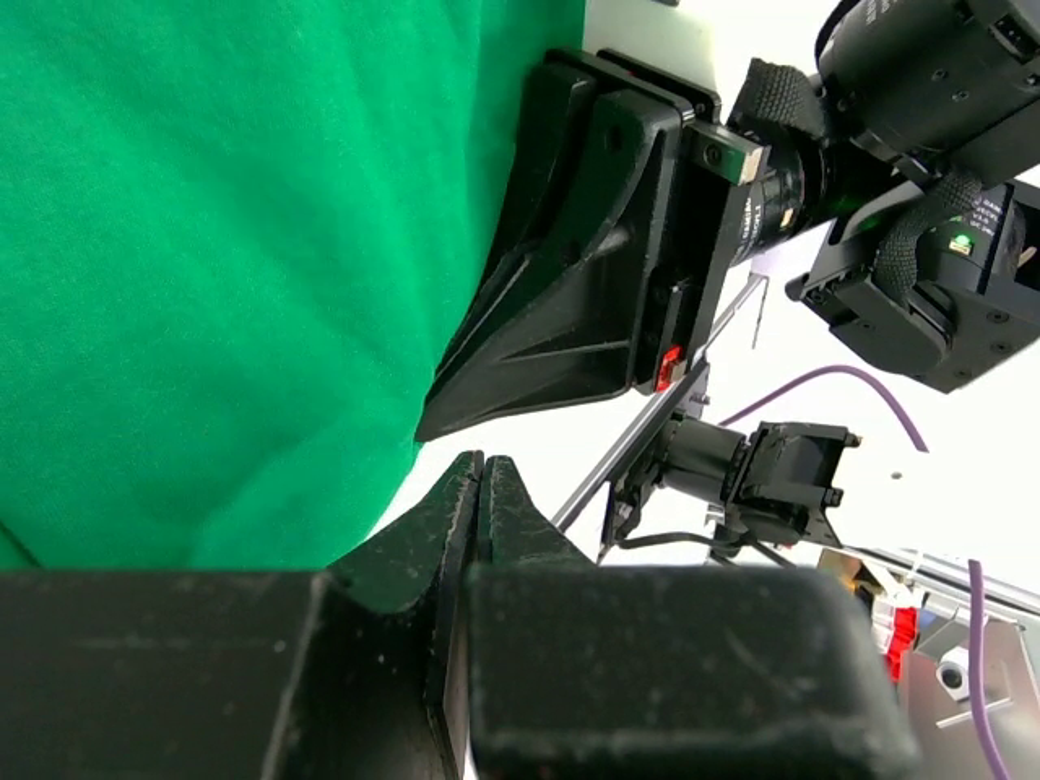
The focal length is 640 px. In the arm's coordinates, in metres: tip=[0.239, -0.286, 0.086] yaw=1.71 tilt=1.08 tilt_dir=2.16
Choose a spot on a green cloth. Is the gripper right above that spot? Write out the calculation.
Green cloth: pixel (251, 190)
Spot straight below the gripper: (362, 424)
Gap right in the image ≈ -0.019 m
Gap up in the image ≈ 0.062 m
Image right, in the arm's axes = (cos(yaw), sin(yaw)) = (cos(1.71), sin(1.71)) = (-0.139, 0.990)
Image up, in the arm's axes = (-sin(yaw), cos(yaw)) = (-0.990, -0.139)
Move = gap right × image right + gap up × image up = -0.019 × (-0.139, 0.990) + 0.062 × (-0.990, -0.139) = (-0.059, -0.027) m
Goal = tip + move = (0.239, -0.286) + (-0.059, -0.027) = (0.180, -0.313) m
Distance to move = √((-0.059)² + (-0.027)²) = 0.065 m
Lined up (within 0.02 m)? 0.065 ≥ 0.02, so no
